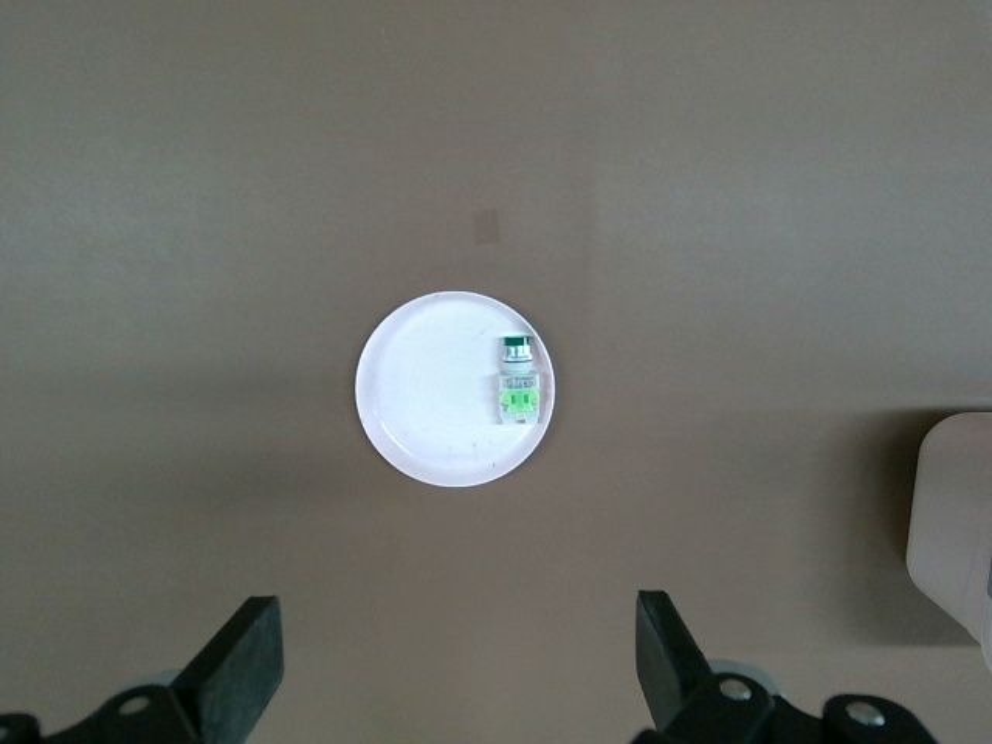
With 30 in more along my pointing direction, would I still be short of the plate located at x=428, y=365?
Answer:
no
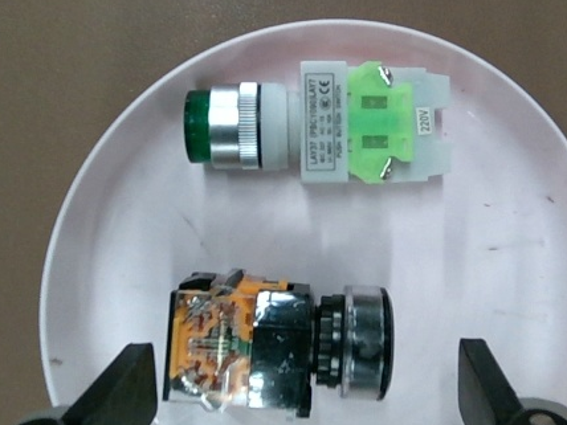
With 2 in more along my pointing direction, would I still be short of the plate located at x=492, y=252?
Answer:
no
